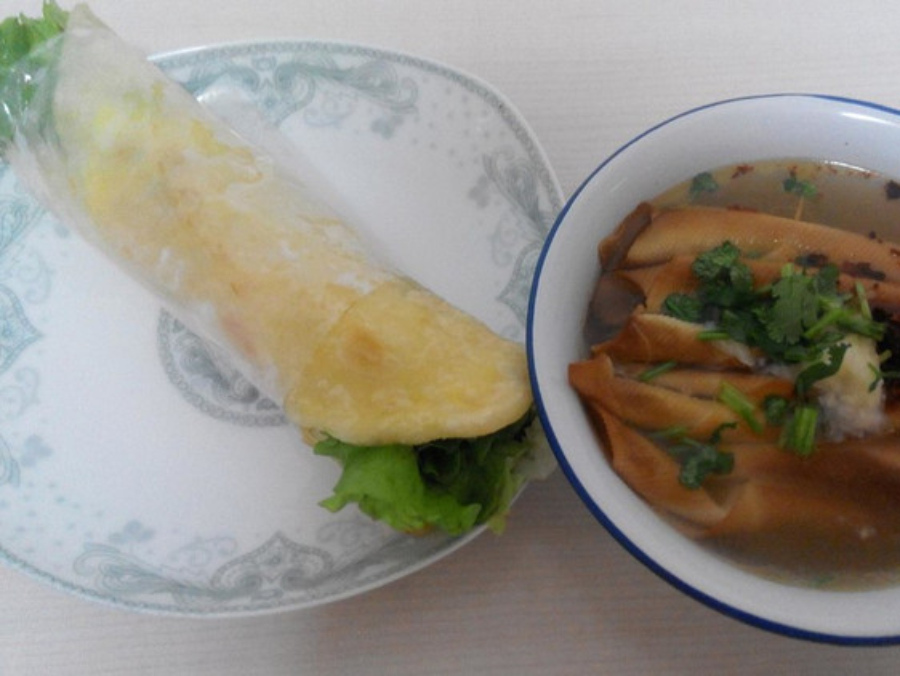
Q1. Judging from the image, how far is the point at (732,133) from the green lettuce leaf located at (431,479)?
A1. 13.8 centimetres

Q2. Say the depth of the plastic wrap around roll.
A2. 27.5 centimetres

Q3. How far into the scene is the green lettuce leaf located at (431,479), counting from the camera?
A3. 26.3 centimetres

